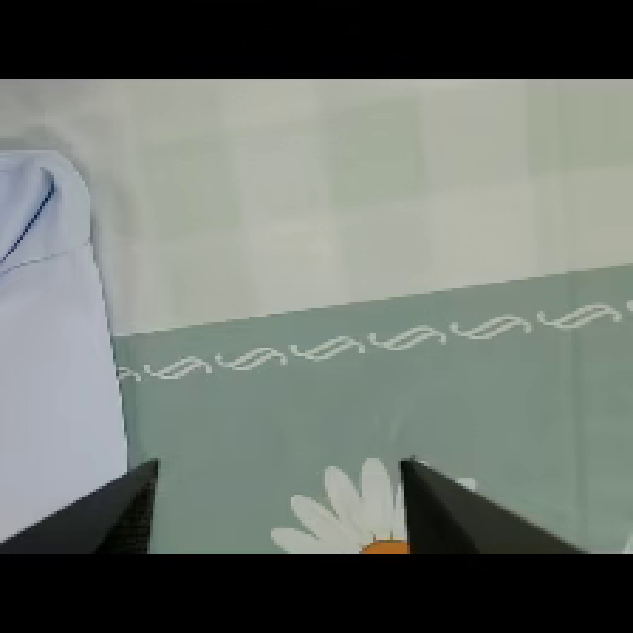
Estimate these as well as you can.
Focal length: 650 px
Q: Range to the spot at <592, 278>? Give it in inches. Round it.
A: Maybe 11 in.
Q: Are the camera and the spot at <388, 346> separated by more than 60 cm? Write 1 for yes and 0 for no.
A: 0
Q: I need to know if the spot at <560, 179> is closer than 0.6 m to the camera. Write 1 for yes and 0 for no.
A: 1
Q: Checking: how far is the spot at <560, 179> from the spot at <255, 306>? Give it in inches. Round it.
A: Roughly 5 in in a straight line.
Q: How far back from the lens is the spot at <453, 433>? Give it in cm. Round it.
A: It's roughly 30 cm from the lens.
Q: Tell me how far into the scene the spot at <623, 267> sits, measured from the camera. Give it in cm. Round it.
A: Close to 27 cm.
